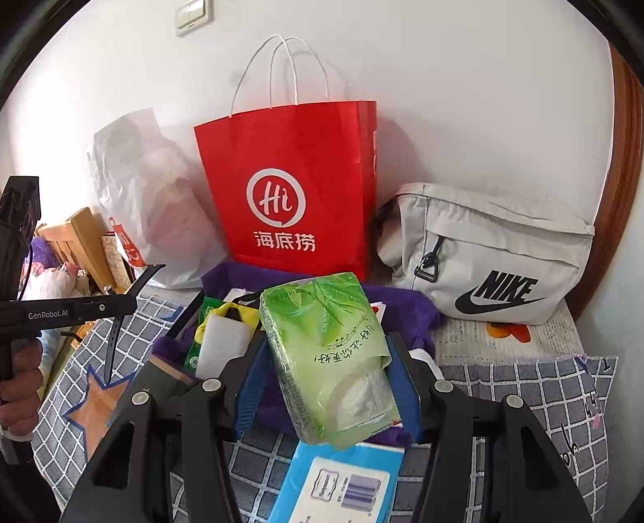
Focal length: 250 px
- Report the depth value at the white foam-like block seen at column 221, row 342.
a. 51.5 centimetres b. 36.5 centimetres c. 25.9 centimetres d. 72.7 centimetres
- c. 25.9 centimetres
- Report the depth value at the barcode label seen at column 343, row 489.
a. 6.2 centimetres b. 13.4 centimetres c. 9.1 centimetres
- b. 13.4 centimetres
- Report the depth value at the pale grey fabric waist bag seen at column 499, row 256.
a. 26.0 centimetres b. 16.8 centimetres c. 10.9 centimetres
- a. 26.0 centimetres
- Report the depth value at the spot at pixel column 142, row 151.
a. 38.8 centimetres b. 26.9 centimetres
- b. 26.9 centimetres
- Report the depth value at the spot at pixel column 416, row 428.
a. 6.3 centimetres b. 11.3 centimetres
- a. 6.3 centimetres
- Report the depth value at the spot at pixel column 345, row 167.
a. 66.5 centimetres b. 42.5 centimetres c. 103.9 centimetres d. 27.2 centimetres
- d. 27.2 centimetres
